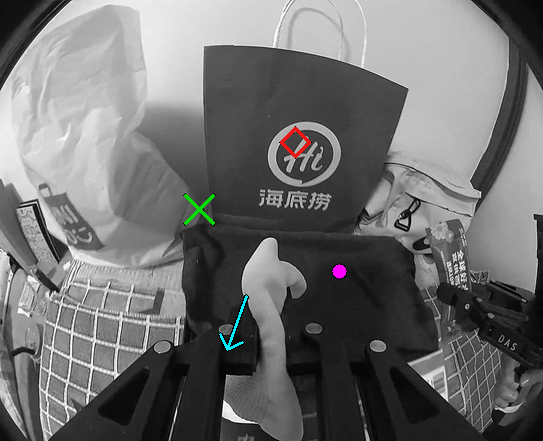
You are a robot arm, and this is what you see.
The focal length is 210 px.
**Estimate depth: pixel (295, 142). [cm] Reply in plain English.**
The z-distance from the camera to pixel (295, 142) is 21.1 centimeters.

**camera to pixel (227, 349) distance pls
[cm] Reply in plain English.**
Pixel (227, 349) sits 6.8 centimeters from the camera.

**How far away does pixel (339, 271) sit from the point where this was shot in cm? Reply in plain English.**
From the viewpoint of this photo, pixel (339, 271) is 30.6 centimeters away.

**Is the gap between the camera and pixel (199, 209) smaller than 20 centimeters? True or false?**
false

